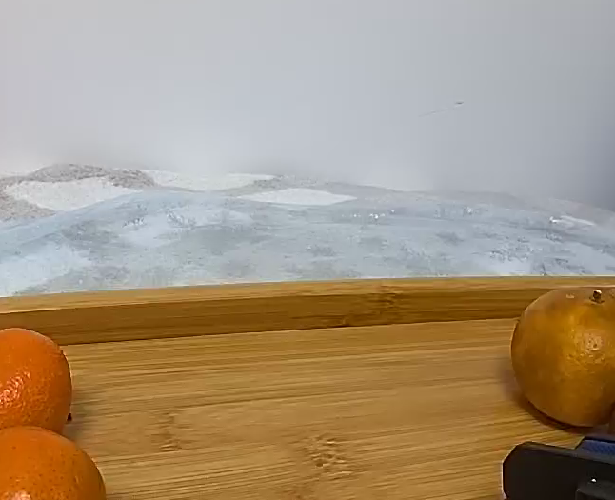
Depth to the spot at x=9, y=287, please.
31.2 centimeters
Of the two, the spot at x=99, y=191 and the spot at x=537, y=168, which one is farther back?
the spot at x=537, y=168
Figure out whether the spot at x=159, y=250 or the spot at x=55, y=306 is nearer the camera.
the spot at x=55, y=306
